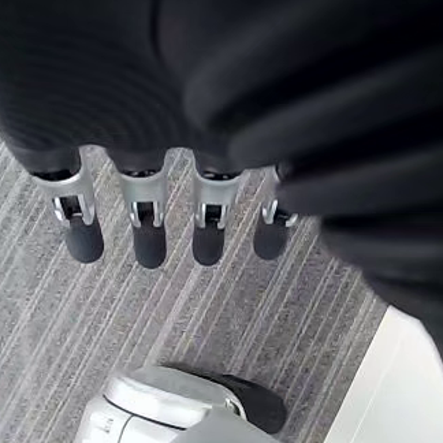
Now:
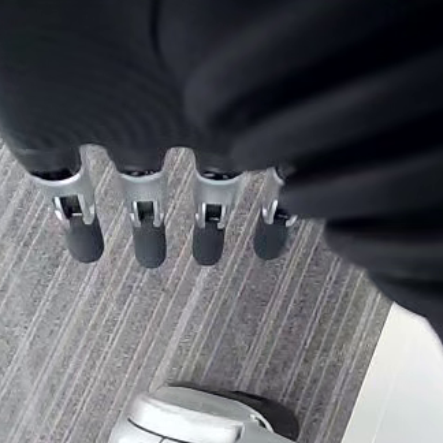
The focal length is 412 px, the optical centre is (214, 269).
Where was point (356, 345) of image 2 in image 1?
[352, 336]
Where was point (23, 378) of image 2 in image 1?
[23, 348]
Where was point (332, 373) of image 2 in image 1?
[325, 364]
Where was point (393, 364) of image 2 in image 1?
[386, 359]
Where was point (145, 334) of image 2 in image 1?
[141, 313]
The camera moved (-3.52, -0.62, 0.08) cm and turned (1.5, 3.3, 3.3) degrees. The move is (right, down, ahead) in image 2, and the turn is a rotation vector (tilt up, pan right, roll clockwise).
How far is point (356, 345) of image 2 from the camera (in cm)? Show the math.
In image 1: (352, 336)
Lens distortion: small
Corrected for the turn = (352, 336) rotated by (-1.5, -3.3, -3.3) degrees = (330, 339)
Parallax in x = 330 - 356 = -26 px
Pixels from centre = 330 - 214 = 116 px
Depth = (focal length * move right - pixels from centre * move ahead) / parallax = (412 * (-3.52) - 116 * 0.08) / (-26) = (-1450.24 - 9.28) / (-26) = -1459.52 / (-26) = 56.1 cm
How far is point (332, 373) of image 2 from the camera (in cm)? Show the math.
In image 1: (325, 364)
Lens distortion: small
Corrected for the turn = (325, 364) rotated by (-1.5, -3.3, -3.3) degrees = (306, 368)
Parallax in x = 306 - 332 = -26 px
Pixels from centre = 306 - 214 = 92 px
Depth = (focal length * move right - pixels from centre * move ahead) / parallax = (412 * (-3.52) - 92 * 0.08) / (-26) = (-1450.24 - 7.36) / (-26) = -1457.6 / (-26) = 56.1 cm
